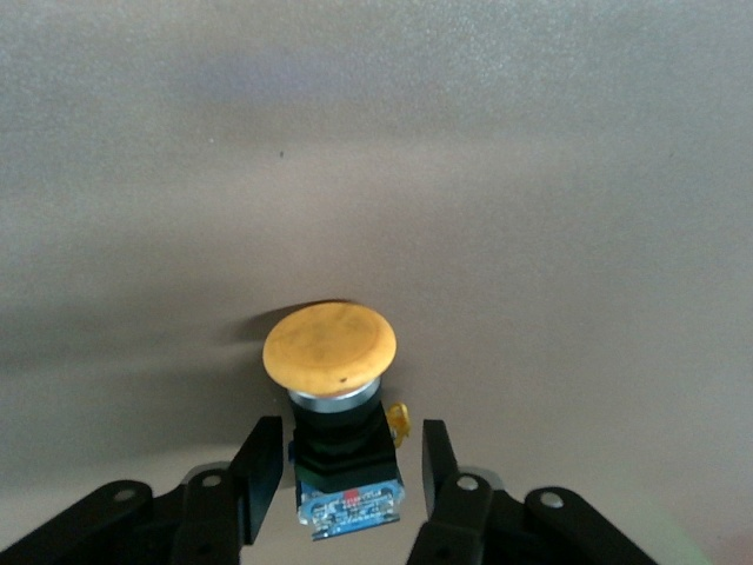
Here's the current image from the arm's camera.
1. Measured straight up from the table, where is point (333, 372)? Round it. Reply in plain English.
It's 0.03 m up.
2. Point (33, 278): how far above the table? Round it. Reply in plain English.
It's 0.00 m up.
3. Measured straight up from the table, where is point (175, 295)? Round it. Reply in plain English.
Its height is 0.00 m.
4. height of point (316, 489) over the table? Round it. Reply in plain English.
Its height is 0.03 m.
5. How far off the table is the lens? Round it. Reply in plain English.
The camera is at 0.13 m.
